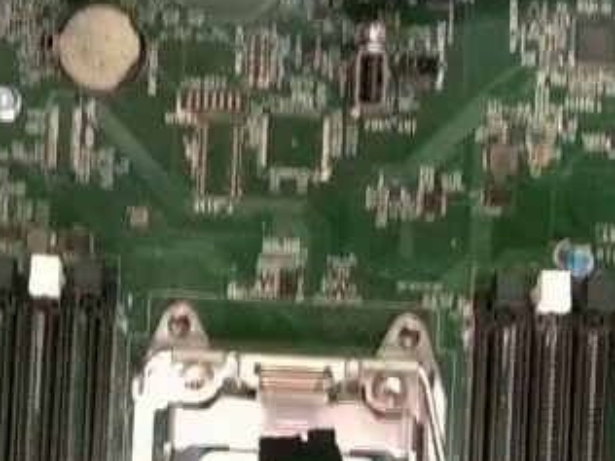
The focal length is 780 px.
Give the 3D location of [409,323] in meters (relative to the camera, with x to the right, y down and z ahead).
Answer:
(0.024, 0.022, 0.193)

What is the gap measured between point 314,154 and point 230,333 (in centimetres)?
4.8

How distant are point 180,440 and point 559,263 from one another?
10.1 cm

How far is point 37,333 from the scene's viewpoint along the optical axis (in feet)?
0.608

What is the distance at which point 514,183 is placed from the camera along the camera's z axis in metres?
0.194

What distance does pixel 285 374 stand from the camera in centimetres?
18.7

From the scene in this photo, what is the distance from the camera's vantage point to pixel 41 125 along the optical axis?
186 mm

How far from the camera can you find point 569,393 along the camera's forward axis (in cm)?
19.3

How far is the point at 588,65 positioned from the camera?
0.193 metres

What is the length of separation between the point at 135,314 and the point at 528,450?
0.100 m

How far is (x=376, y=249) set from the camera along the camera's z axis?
0.193 meters

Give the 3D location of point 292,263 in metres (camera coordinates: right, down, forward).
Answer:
(-0.004, 0.008, 0.192)

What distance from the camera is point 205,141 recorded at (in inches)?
7.43

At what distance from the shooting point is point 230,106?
0.189 metres

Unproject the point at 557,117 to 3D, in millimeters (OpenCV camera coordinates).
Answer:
(62, -28, 194)

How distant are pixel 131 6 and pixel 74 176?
0.044 m

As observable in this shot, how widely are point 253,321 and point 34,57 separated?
0.085 m

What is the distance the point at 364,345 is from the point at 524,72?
0.256ft
